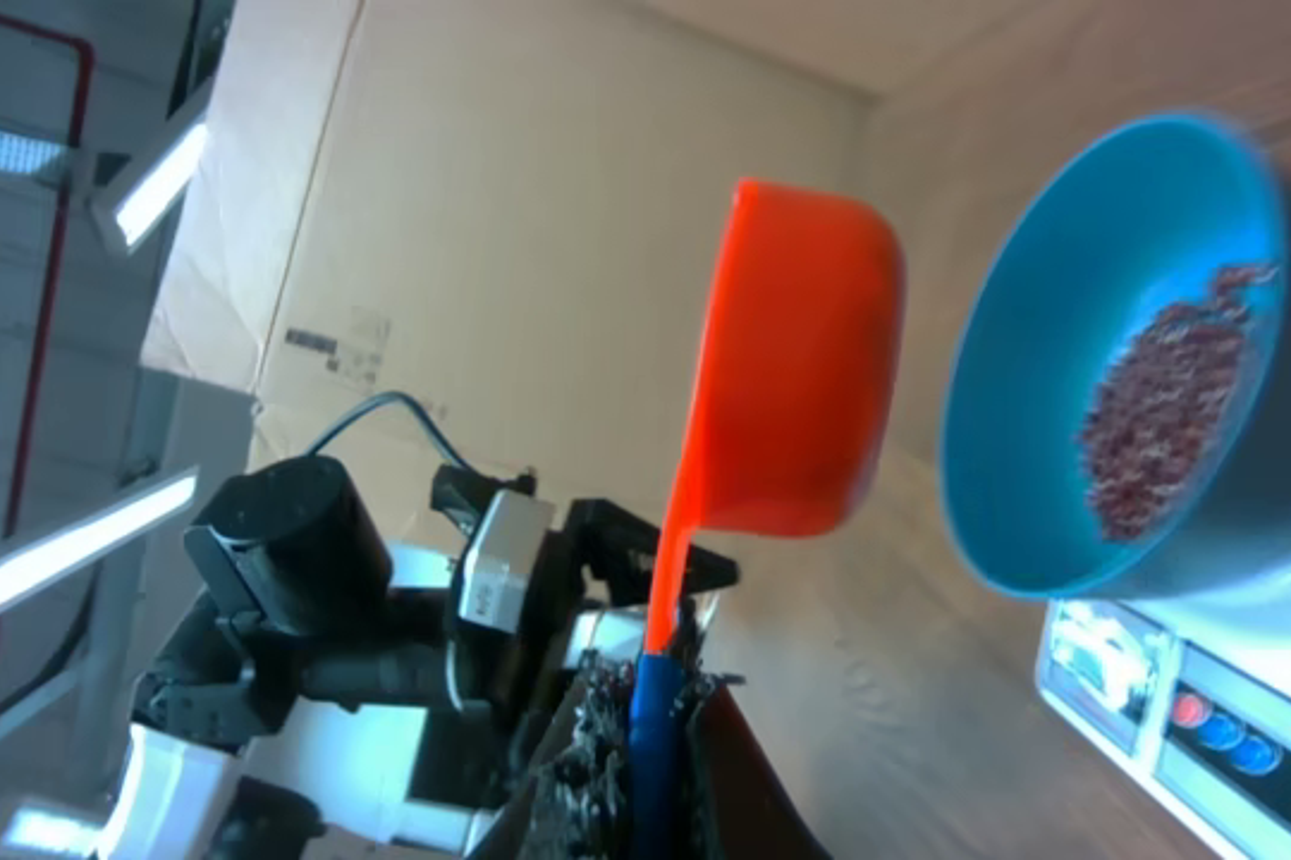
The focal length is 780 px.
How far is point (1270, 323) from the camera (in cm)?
18.8
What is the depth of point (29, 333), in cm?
332.3
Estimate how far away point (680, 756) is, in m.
0.07
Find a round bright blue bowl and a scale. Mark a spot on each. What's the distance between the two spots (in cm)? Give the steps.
Round bright blue bowl: pixel (1167, 206), depth ≈ 28.6 cm
Scale: pixel (1251, 691), depth ≈ 25.6 cm
Difference in the image plane ≈ 17.0 cm
Depth difference = 28.6 - 25.6 = 3.0 cm
Total distance = sqrt(difference in the image plane^2 + depth difference^2) = sqrt(17.0^2 + 3.0^2) = 17.3 cm
